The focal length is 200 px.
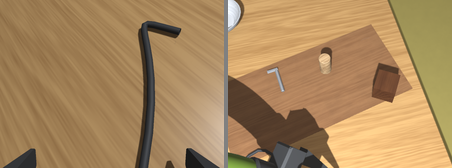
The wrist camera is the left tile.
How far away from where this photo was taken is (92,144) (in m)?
0.155

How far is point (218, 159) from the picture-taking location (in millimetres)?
135

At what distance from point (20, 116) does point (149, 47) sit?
13.5 centimetres

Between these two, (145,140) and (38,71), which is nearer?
(145,140)

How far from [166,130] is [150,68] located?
0.179 ft

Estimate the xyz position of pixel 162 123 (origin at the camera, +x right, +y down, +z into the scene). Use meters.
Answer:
(0.040, 0.032, 0.153)

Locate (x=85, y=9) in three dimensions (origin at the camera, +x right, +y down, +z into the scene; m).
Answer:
(-0.031, -0.089, 0.235)

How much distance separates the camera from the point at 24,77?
0.658 ft

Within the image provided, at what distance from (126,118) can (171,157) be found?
1.74 inches

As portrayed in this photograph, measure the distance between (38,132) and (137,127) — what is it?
3.34 inches

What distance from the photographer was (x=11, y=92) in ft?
0.637

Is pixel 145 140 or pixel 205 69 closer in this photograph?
pixel 145 140

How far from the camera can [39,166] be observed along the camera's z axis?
0.154 metres

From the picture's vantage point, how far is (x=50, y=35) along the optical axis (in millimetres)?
224

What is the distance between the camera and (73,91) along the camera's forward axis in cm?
18.2

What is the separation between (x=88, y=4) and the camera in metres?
0.239

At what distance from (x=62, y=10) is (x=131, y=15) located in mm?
87

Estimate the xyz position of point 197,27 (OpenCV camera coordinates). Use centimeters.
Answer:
(8.5, -5.5, 19.3)

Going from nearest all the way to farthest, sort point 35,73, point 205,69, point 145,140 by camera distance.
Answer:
point 145,140, point 205,69, point 35,73

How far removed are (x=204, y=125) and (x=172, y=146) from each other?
29mm

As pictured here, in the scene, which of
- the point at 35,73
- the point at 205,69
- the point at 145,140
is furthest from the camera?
the point at 35,73

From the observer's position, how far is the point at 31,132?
0.169 meters

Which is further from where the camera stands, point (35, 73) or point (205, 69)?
point (35, 73)
